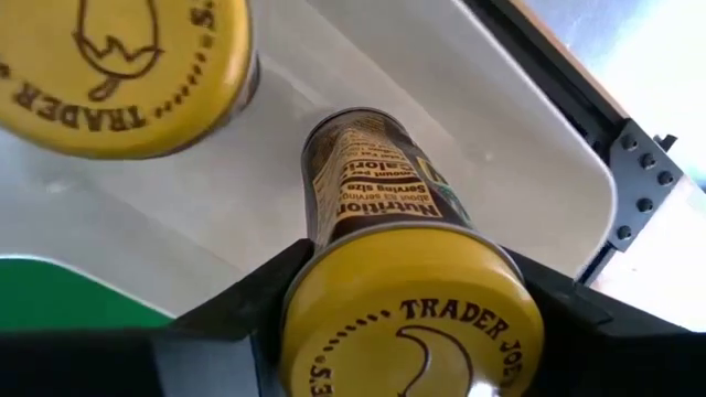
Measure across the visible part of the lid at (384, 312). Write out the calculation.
Real size ≈ 4.6 cm
Edge pixels: (287, 312), (538, 312)
Apparent size = 538 - 287 = 251 px
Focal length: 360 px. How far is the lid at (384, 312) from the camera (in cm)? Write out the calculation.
Depth = focal length · real size / apparent size = 360 · 4.6 / 251 = 6.6 cm
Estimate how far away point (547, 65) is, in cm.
19.7
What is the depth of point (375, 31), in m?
0.169
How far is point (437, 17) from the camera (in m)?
0.168
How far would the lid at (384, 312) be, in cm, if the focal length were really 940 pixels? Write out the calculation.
Depth = focal length · real size / apparent size = 940 · 4.6 / 251 = 17.2 cm
